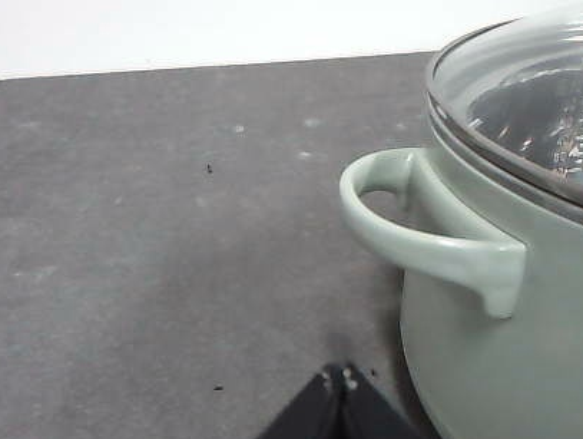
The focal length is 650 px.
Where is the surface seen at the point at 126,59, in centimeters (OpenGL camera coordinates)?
(-18.2, 17.7, -75.2)

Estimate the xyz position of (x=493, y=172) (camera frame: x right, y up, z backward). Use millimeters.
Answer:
(56, 13, -179)

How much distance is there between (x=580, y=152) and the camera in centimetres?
31.1

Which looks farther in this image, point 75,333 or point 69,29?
point 69,29

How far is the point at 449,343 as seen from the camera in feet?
0.72

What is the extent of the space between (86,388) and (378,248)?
0.608 ft

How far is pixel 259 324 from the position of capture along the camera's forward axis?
1.119 ft

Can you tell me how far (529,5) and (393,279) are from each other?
1.818 ft

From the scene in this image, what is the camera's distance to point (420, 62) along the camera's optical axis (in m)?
0.74

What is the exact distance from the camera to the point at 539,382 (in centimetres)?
18.4

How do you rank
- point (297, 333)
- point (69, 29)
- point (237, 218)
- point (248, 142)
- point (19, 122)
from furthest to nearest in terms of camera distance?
1. point (69, 29)
2. point (19, 122)
3. point (248, 142)
4. point (237, 218)
5. point (297, 333)

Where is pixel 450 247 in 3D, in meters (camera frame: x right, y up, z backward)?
(0.043, -0.007, -0.172)

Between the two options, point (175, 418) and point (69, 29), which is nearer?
point (175, 418)

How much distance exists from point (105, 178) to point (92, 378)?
224 millimetres

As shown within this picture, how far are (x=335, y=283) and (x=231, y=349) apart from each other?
0.251ft

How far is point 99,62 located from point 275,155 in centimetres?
32.0

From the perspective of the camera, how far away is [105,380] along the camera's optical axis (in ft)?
1.02

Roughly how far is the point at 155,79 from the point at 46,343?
440mm

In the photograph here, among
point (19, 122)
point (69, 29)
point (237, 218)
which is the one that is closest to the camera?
point (237, 218)

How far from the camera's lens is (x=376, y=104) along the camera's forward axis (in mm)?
624

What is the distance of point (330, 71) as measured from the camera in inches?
28.49

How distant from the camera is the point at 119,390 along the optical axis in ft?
1.00

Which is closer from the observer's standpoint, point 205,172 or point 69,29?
point 205,172
